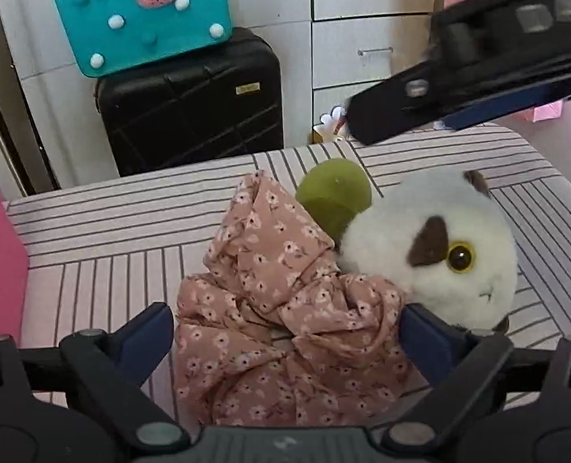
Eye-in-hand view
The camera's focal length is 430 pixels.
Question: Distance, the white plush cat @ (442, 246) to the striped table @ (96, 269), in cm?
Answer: 18.2 centimetres

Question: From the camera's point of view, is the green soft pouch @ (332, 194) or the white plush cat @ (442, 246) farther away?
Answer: the green soft pouch

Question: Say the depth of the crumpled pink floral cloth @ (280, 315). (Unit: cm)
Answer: 16.4 centimetres

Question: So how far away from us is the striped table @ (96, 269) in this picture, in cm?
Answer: 22.6 centimetres

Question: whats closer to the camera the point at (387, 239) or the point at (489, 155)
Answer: the point at (387, 239)

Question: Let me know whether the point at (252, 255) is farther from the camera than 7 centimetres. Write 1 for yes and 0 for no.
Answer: 1

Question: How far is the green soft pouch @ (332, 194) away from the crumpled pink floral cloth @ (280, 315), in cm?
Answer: 6.7 centimetres

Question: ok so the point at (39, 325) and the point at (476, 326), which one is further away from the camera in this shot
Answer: the point at (39, 325)

